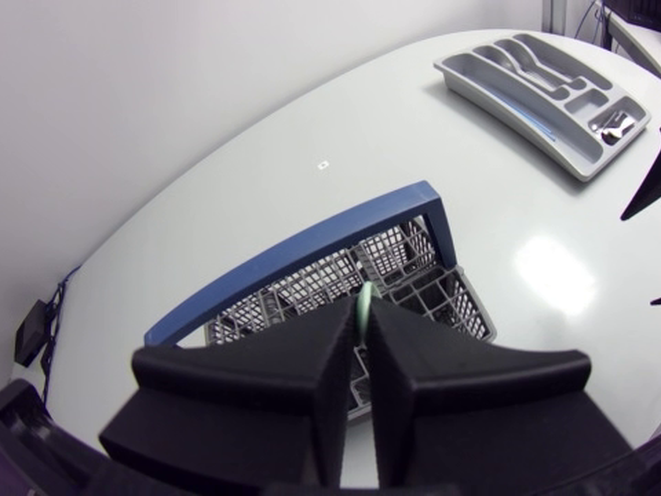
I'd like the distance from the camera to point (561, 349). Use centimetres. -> ~25.4cm
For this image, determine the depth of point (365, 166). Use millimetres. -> ~480mm
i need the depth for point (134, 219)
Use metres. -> ~0.656m
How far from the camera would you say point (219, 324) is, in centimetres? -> ~27.8cm
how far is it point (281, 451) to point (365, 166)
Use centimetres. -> ~47.6cm
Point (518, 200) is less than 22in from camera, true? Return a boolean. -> true
